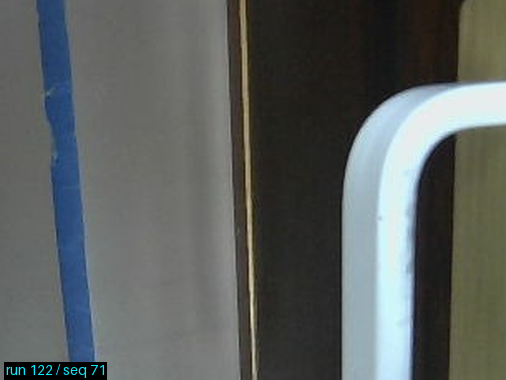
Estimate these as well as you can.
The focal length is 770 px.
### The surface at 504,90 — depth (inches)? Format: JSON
{"result_in": 5.7}

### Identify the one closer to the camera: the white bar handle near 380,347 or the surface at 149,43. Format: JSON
{"result": "white bar handle near 380,347"}

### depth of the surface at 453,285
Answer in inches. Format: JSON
{"result_in": 6.3}

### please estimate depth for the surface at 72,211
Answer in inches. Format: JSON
{"result_in": 10.6}

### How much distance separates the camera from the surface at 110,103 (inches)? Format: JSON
{"result_in": 10.7}

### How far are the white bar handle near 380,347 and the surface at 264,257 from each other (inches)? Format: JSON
{"result_in": 5.3}

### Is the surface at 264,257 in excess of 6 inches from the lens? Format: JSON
{"result": true}

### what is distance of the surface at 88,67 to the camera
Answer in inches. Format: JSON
{"result_in": 10.5}

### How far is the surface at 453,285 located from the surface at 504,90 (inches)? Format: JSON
{"result_in": 1.6}

